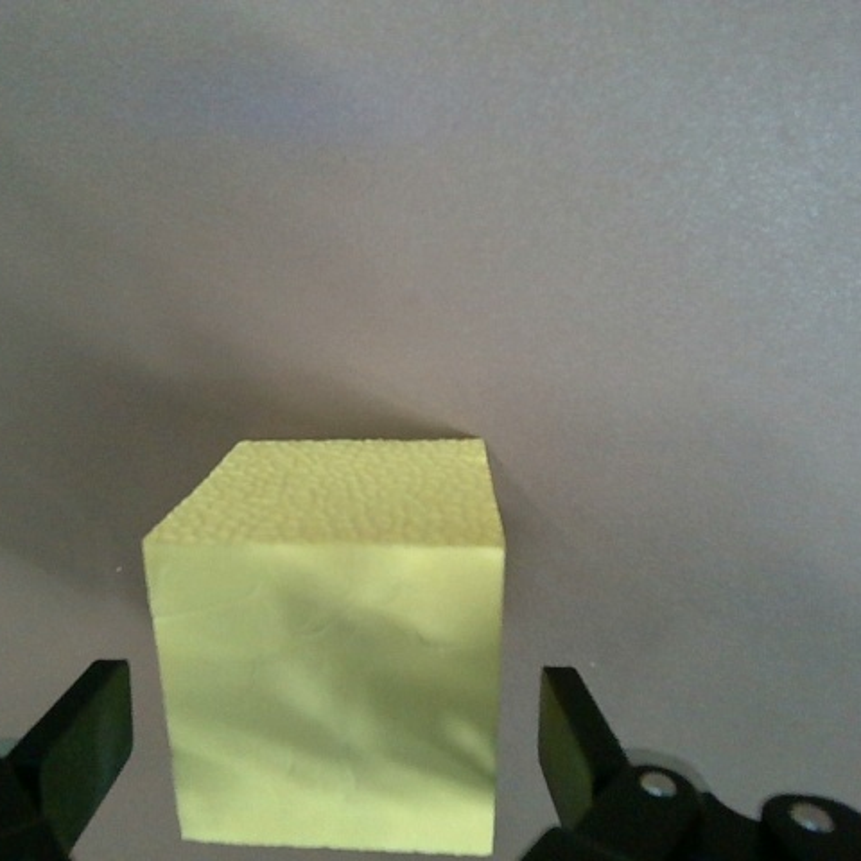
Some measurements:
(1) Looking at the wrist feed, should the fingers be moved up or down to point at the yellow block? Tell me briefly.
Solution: The answer is up.
